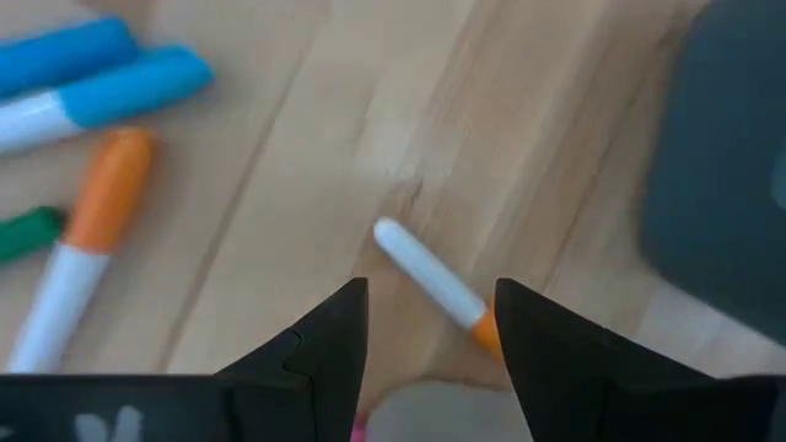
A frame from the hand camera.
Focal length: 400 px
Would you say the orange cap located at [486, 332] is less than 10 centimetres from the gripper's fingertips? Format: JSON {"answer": true}
